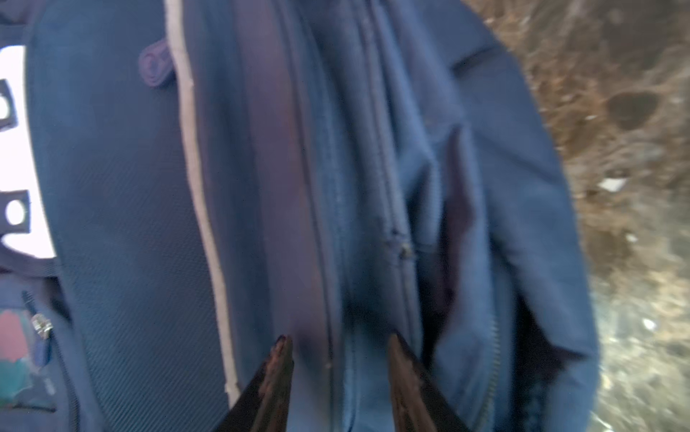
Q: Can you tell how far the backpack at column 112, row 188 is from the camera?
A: Approximately 13.1 centimetres.
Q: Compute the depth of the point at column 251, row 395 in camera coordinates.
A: 6.3 centimetres or so.
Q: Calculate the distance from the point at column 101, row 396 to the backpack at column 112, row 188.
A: I get 11.2 centimetres.
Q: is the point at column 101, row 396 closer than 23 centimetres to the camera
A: yes
